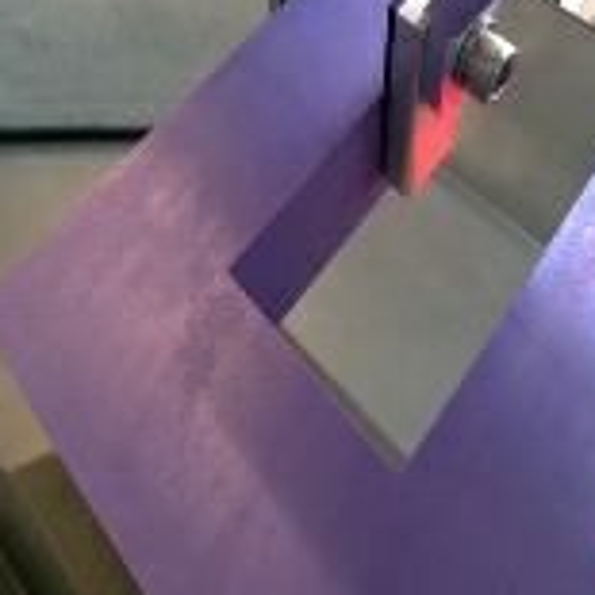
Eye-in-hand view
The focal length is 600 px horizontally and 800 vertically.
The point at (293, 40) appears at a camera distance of 129 millimetres.
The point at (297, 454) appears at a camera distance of 95 millimetres.
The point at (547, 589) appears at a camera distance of 85 millimetres.
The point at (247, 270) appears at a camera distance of 114 millimetres.
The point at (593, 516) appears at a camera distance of 88 millimetres.
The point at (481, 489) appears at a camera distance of 91 millimetres.
